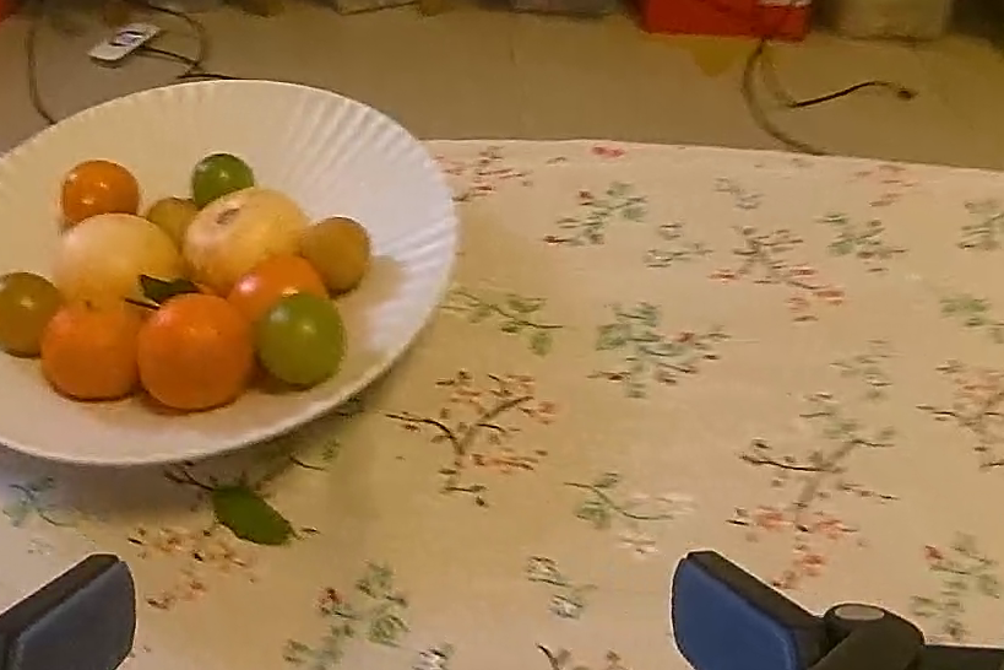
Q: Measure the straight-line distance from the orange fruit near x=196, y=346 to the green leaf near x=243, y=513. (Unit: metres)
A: Looks like 0.058 metres.
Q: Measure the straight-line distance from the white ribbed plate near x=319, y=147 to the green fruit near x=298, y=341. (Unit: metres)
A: Looks like 0.127 metres.
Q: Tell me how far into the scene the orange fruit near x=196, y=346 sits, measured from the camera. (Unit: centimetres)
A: Around 27.7 centimetres.
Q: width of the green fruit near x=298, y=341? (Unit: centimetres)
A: Looks like 2.8 centimetres.
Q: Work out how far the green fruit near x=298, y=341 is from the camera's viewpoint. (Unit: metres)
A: The camera is 0.277 metres from the green fruit near x=298, y=341.
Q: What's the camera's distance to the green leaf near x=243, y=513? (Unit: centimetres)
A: 29.5 centimetres.
